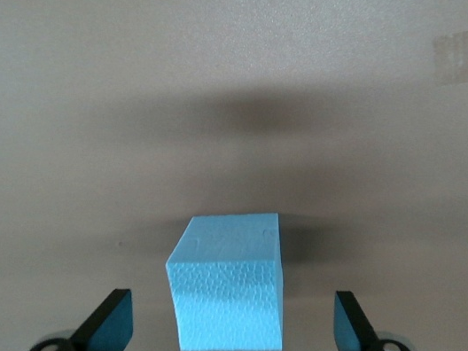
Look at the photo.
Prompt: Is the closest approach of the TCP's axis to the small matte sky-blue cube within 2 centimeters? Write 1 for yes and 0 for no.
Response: 1

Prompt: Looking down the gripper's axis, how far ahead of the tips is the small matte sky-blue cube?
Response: 1.8 centimeters.

